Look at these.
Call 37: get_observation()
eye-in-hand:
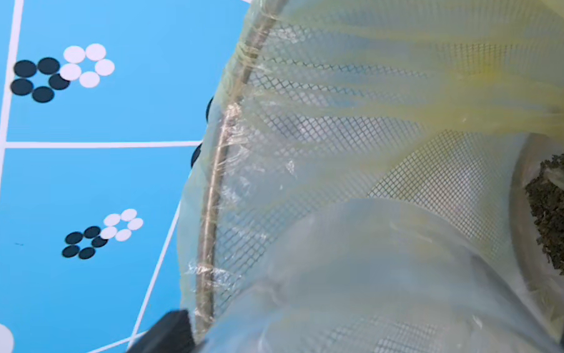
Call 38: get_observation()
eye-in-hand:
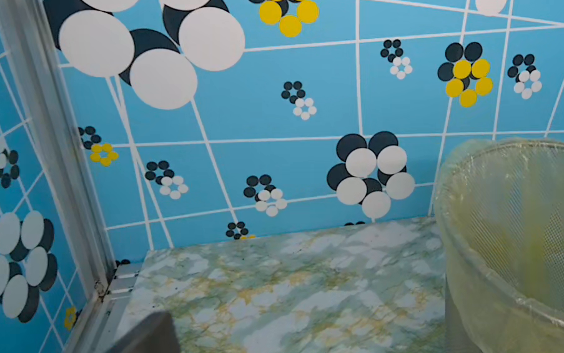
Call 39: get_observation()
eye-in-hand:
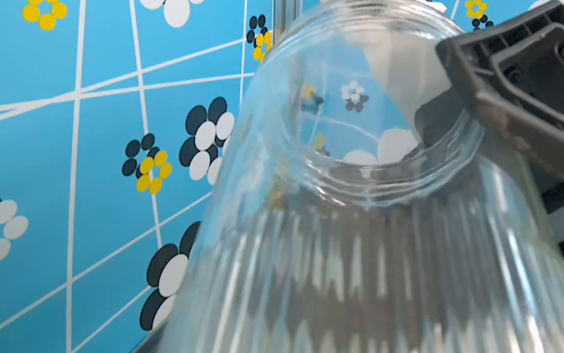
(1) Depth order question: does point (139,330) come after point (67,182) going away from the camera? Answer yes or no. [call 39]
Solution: yes
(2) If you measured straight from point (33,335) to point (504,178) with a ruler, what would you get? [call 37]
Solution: around 51.2 centimetres
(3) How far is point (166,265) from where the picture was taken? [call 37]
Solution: around 57.7 centimetres
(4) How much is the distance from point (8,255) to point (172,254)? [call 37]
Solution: around 15.7 centimetres
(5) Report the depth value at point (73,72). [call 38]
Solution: around 66.9 centimetres
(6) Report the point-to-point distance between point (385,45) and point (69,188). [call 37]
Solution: around 37.1 centimetres
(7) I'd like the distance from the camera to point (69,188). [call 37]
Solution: around 46.1 centimetres
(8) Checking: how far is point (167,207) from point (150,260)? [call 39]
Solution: around 6.8 centimetres
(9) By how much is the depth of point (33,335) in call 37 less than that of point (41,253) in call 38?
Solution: 14.8 centimetres
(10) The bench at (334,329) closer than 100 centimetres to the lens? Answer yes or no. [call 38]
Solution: yes
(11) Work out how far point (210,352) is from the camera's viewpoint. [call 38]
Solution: around 65.8 centimetres
